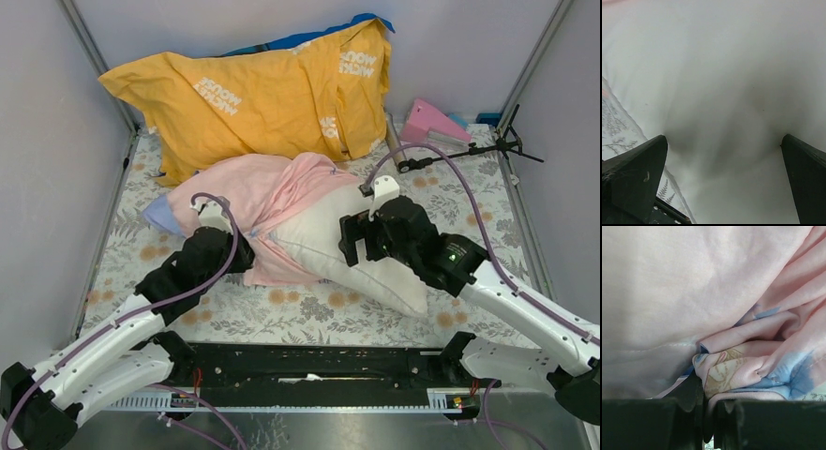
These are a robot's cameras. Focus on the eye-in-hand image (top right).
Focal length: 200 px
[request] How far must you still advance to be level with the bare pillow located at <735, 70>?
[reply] The bare pillow located at <735, 70> is 1.7 inches ahead.
